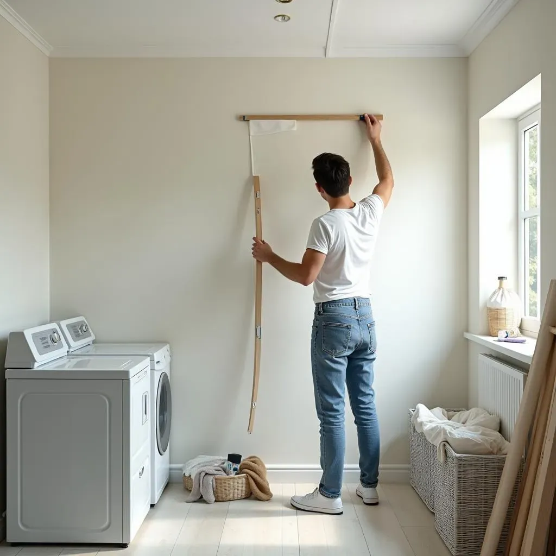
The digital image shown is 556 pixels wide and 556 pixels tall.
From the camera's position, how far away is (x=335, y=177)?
2.59 m

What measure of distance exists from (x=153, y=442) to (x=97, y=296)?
34.3 inches

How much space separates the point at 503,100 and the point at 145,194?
1842 mm

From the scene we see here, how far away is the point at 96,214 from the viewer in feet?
10.0

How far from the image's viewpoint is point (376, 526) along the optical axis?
249cm

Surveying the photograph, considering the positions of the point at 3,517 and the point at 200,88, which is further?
the point at 200,88

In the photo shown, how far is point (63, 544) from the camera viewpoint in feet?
7.74

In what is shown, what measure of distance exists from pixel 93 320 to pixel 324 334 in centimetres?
131

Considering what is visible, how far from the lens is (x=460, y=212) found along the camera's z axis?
9.98 ft

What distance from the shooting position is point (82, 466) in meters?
2.31

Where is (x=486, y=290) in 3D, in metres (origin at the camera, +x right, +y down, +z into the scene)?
(1.07, 0.07, 2.90)

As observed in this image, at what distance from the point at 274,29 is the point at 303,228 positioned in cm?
100

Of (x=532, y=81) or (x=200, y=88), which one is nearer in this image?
(x=532, y=81)

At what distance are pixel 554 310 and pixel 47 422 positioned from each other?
1.98 m

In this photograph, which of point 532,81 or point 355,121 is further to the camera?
point 355,121

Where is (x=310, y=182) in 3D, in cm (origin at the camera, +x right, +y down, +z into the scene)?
(18, -51, 303)

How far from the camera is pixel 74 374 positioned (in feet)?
7.55

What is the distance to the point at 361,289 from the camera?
2645 mm

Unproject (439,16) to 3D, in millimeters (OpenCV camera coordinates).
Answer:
(761, -1234, 2658)

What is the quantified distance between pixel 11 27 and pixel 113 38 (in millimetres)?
486

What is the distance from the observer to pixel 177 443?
3.06m
